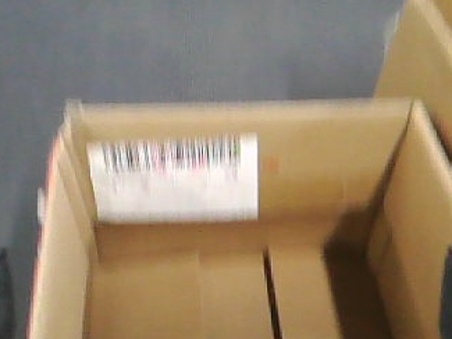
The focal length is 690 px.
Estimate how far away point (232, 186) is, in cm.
39.4
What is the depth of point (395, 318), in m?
0.413
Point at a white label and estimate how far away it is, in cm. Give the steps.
Position in the image: (162, 179)
Endpoints: (94, 185), (256, 176)
Size in pixels = sqrt((256 - 94)^2 + (185 - 176)^2) = 162 px
Physical size: about 9.2 cm
Distance from the camera = focal length * physical size / size in pixels = 690 * 9.2 / 162 = 39.2 cm
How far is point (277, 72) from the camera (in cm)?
65.2
